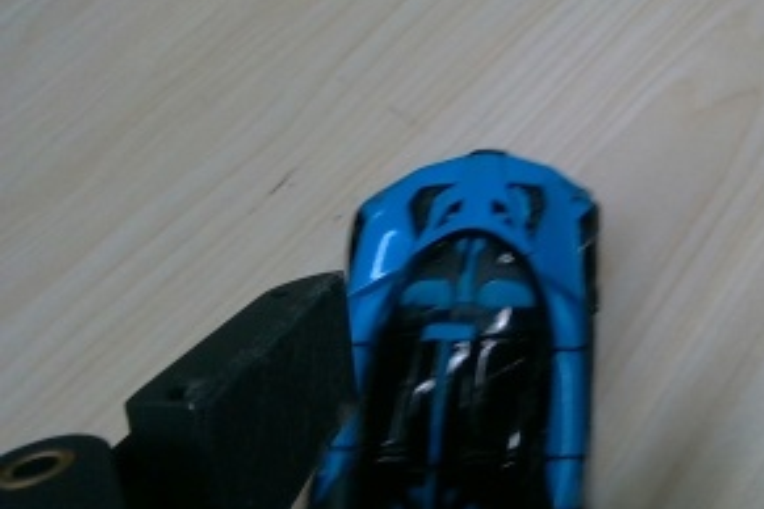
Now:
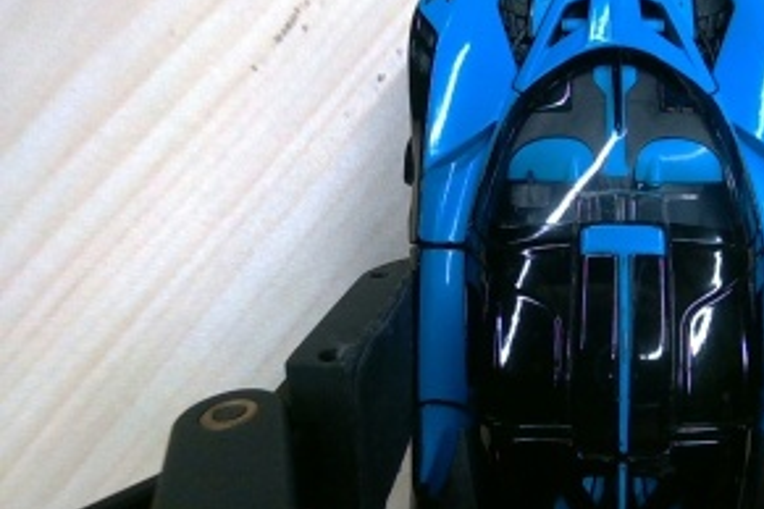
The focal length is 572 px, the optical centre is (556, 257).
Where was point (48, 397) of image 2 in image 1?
hidden
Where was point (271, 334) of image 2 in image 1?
hidden
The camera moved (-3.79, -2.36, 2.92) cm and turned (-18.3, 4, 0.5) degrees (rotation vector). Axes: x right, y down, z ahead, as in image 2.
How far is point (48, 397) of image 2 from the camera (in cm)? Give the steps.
Match in image 1: hidden, so can't triangulate
Depth ~ 11.5 cm
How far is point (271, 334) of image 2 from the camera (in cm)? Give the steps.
Match in image 1: hidden, so can't triangulate
Depth ~ 11.5 cm
